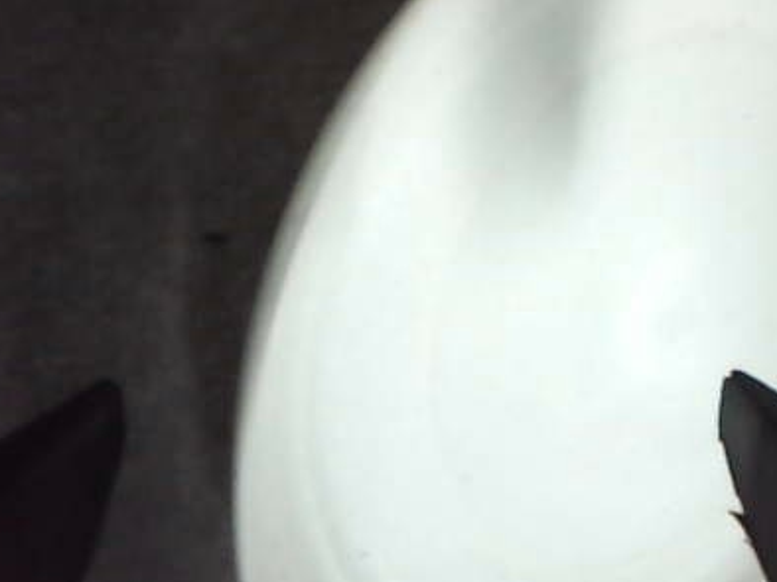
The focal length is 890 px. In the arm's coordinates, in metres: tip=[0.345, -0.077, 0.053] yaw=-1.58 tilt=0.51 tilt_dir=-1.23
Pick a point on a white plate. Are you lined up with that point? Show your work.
White plate: at (697, 125)
Where the gripper would land: (362, 346)
Gap right in the picture ≈ 0.074 m
Gap up in the picture ≈ 0.031 m
Picture right, in the arm's axes = (cos(yaw), sin(yaw)) = (cos(-1.58), sin(-1.58)) = (-0.009, -1.000)
Picture up, in the arm's axes = (-sin(yaw), cos(yaw)) = (1.000, -0.009)
Move = gap right · picture right + gap up · picture up = 0.074 · (-0.009, -1.000) + 0.031 · (1.000, -0.009) = (0.030, -0.074) m
Target = tip + move = (0.345, -0.077) + (0.030, -0.074) = (0.375, -0.151) m
Length of the move = √(0.030² + (-0.074)²) = 0.080 m
Lined up (within 0.02 m)? 0.080 ≥ 0.02, so no
